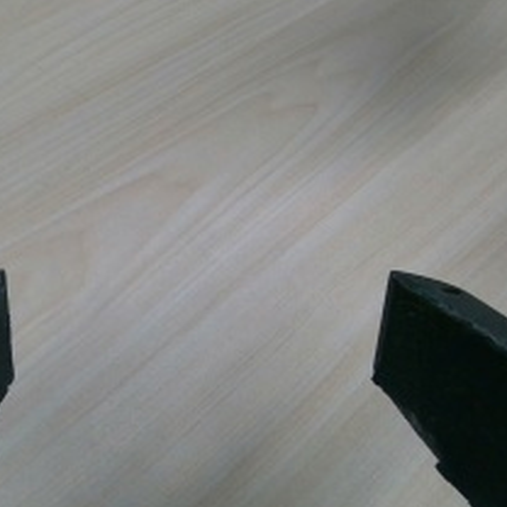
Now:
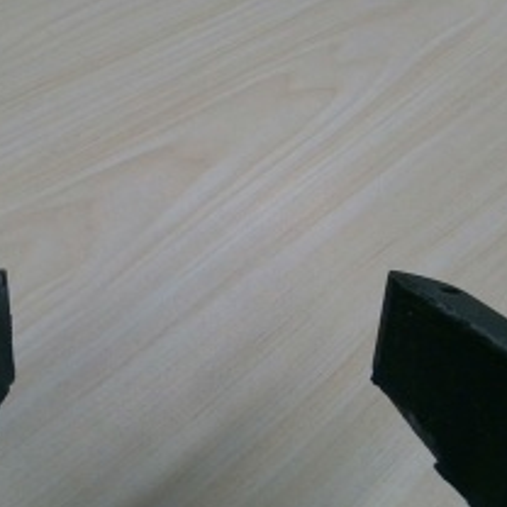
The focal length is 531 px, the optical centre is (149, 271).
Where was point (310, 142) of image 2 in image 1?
[293, 159]
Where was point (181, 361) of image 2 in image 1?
[172, 382]
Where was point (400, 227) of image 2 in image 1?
[382, 238]
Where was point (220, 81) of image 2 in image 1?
[204, 105]
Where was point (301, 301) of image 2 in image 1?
[285, 316]
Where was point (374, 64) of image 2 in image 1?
[354, 77]
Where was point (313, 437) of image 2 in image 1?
[299, 449]
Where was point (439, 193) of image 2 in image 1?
[420, 202]
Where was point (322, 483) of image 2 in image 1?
[309, 493]
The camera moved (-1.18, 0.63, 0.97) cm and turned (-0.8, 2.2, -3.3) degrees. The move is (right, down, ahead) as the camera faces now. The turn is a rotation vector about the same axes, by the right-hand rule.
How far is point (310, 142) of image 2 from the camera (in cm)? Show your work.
Match in image 1: (293, 159)
Lens distortion: small
Without the rotation = (293, 159) rotated by (0.8, -2.2, 3.3) degrees = (278, 160)
Shift in x = 278 - 310 = -32 px
Pixels from centre = 278 - 149 = 129 px
Depth = (focal length * move right - pixels from centre * move ahead) / shift = (531 * (-1.18) - 129 * 0.97) / (-32) = (-626.58 - 125.13) / (-32) = -751.71 / (-32) = 23.5 cm
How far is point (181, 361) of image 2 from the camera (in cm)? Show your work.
Match in image 1: (172, 382)
Lens distortion: small
Without the rotation = (172, 382) rotated by (0.8, -2.2, 3.3) degrees = (145, 375)
Shift in x = 145 - 181 = -36 px
Pixels from centre = 145 - 149 = -4 px
Depth = (focal length * move right - pixels from centre * move ahead) / shift = (531 * (-1.18) - (-4) * 0.97) / (-36) = (-626.58 - (-3.88)) / (-36) = -622.7 / (-36) = 17.3 cm
